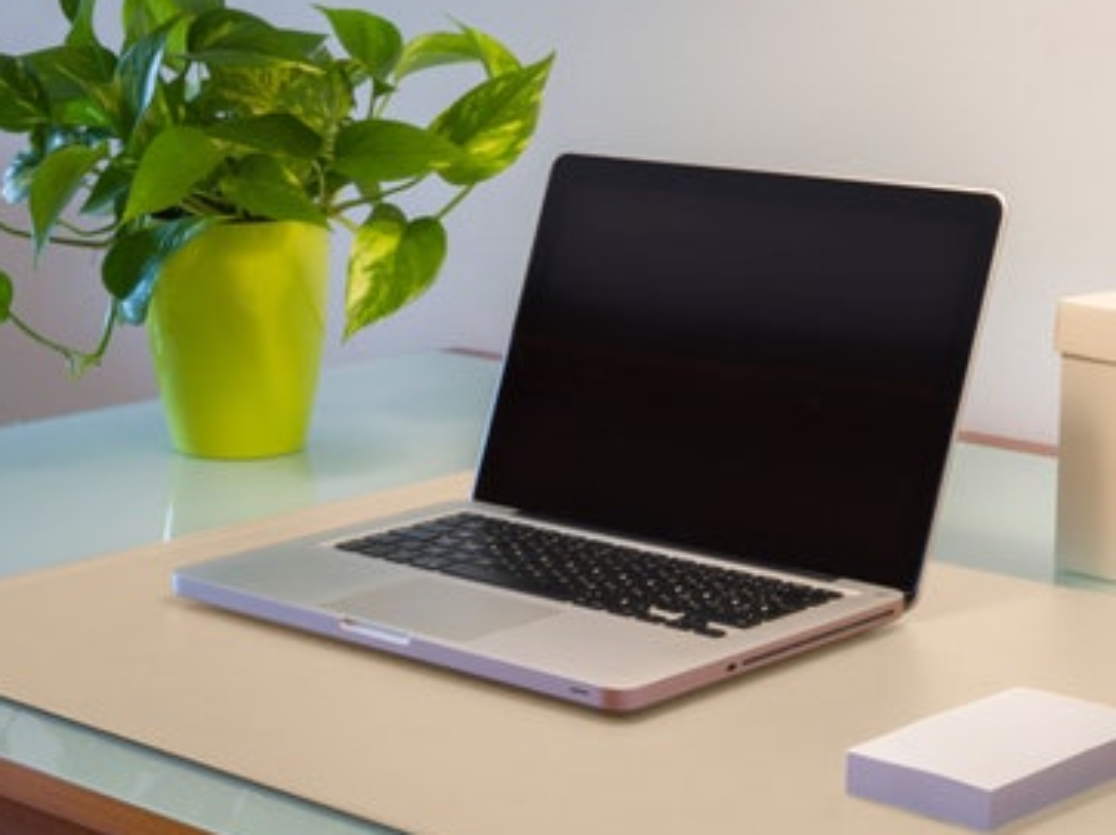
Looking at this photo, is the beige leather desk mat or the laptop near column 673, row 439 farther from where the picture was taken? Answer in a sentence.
Comparing how far the beige leather desk mat and the laptop near column 673, row 439 are from the camera, the farther is the laptop.

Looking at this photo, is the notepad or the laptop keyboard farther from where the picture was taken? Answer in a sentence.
Comparing how far the notepad and the laptop keyboard are from the camera, the farther is the laptop keyboard.

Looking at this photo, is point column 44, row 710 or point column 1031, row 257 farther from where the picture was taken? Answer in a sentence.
Comparing how far point column 44, row 710 and point column 1031, row 257 are from the camera, the farther is point column 1031, row 257.

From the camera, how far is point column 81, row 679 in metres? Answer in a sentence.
In this image, the depth of point column 81, row 679 is roughly 1.71 m.

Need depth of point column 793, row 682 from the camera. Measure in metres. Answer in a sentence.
Relative to the camera, point column 793, row 682 sits at a depth of 1.73 m.

